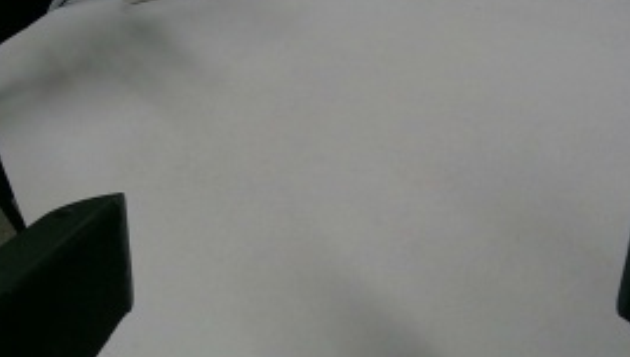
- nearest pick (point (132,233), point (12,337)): point (12,337)
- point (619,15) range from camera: 8.8 in
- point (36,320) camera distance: 2.7 in
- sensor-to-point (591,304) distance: 6.0 in
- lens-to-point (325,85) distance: 10.6 in
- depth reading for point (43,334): 2.8 in
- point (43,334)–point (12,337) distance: 0.2 in
